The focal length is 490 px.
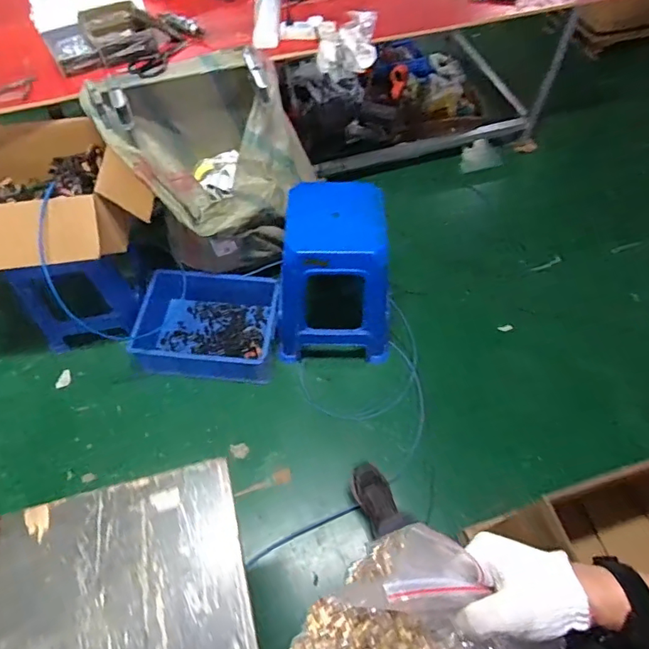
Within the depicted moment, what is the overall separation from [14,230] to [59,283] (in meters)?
0.190

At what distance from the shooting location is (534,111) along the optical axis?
2.513 meters

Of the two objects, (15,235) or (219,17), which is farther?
(219,17)

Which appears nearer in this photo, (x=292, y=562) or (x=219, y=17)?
(x=292, y=562)

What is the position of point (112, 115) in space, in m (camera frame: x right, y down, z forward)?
(-0.600, -0.589, 1.388)

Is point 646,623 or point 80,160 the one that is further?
point 80,160

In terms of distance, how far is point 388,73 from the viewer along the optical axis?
2.475 m

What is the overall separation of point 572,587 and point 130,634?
0.621m

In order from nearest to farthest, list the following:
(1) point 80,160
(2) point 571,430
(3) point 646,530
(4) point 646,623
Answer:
(4) point 646,623, (3) point 646,530, (1) point 80,160, (2) point 571,430

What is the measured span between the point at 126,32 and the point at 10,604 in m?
1.545

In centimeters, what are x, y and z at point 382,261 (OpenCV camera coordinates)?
(18.1, -19.6, 152.9)

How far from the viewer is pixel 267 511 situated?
5.138 feet

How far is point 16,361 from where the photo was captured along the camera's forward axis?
179.0cm

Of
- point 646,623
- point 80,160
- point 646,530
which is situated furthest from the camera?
point 80,160

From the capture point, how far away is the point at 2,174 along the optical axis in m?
1.540

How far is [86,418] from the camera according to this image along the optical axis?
168.2 centimetres

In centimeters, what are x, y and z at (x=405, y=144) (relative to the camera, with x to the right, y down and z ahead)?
(41.4, -92.0, 250.6)

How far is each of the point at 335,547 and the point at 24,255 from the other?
4.260 feet

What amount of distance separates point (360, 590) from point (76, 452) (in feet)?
4.605

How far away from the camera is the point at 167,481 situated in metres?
0.822

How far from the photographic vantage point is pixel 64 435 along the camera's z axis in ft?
5.380

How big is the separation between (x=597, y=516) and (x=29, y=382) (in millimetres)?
1919

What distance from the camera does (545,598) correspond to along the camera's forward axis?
1.353 ft
